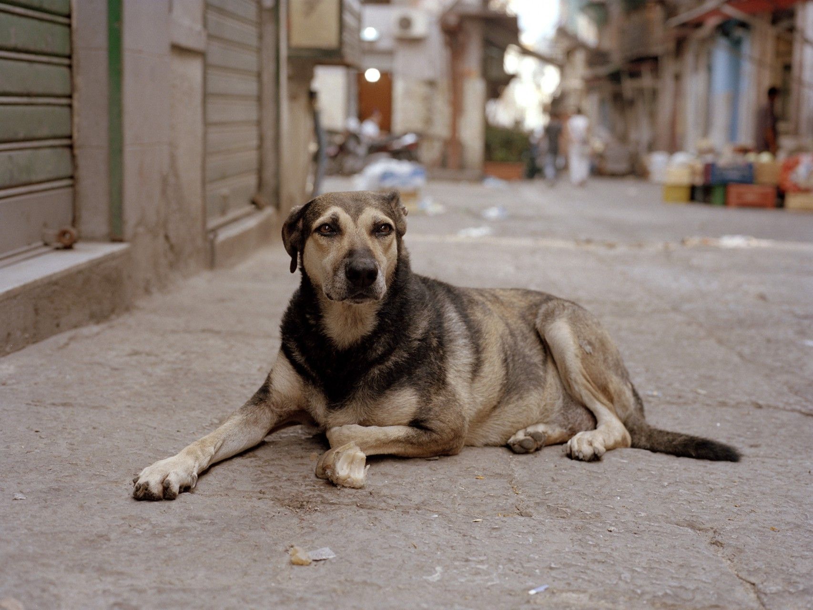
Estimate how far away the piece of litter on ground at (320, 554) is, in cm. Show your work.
Edge pixels: (308, 556), (333, 551)
Real size ≈ 7.8 cm
Size in the image = √((333 - 308)² + (556 - 551)²) = 25 px
Focal length ≈ 930 px
Distance from the camera = focal length × real size / size in the image = 930 × 7.8 / 25 = 290.2 cm
